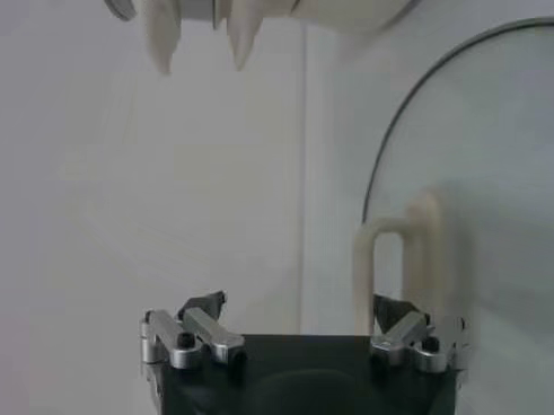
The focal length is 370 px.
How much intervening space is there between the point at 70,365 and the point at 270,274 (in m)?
0.327

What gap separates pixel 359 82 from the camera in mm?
362

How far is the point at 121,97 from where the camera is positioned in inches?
20.91

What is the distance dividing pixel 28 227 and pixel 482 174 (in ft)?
1.871

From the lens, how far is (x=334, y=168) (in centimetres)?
44.1

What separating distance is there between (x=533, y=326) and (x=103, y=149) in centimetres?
53.6

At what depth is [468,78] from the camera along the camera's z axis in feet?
0.686

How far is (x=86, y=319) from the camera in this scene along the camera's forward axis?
1.810 ft

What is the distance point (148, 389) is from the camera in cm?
57.4

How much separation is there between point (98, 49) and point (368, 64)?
0.391 m

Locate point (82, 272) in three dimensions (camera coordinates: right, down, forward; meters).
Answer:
(-0.284, 0.095, 0.545)

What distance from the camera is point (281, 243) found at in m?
0.585

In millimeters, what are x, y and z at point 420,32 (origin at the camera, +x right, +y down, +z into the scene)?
(100, -123, 257)

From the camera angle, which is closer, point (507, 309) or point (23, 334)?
point (507, 309)

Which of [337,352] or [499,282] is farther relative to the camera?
[499,282]

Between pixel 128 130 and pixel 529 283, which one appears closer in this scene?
pixel 529 283

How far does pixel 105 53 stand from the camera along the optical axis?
20.59 inches

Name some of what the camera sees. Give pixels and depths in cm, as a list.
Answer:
- cream handle [389, 274]: 30.8 cm
